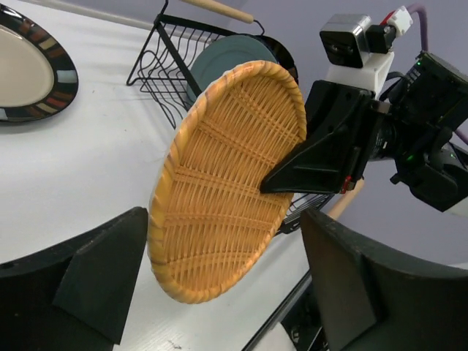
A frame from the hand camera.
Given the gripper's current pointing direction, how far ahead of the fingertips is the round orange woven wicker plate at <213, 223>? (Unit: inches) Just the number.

1.1

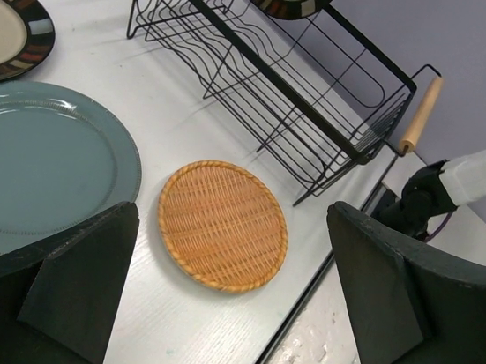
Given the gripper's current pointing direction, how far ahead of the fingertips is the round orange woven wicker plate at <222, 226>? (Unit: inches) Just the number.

5.3

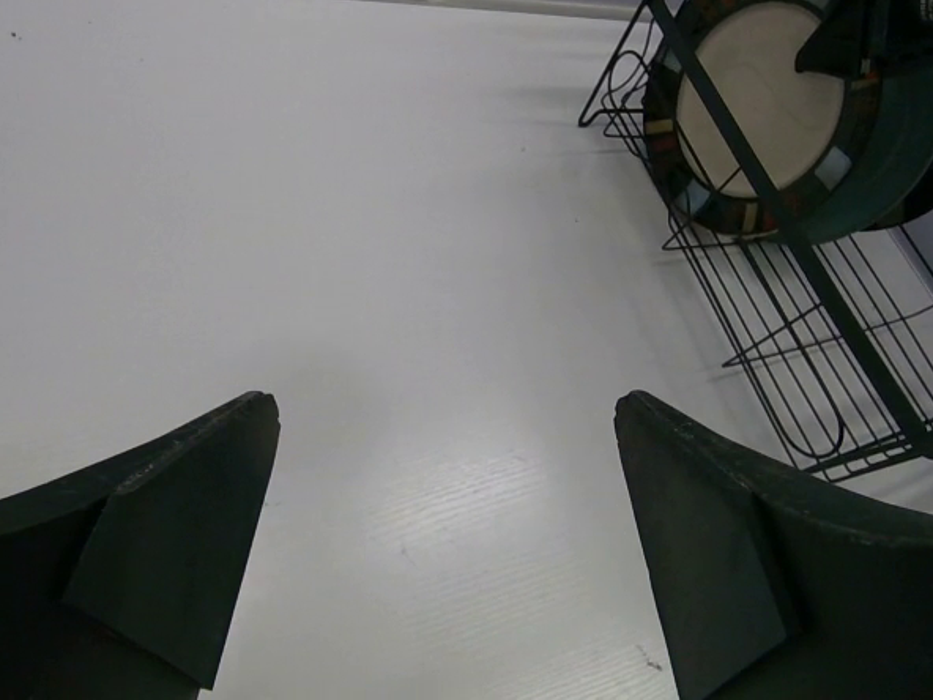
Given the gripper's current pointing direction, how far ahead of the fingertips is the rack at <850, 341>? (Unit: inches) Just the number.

6.5

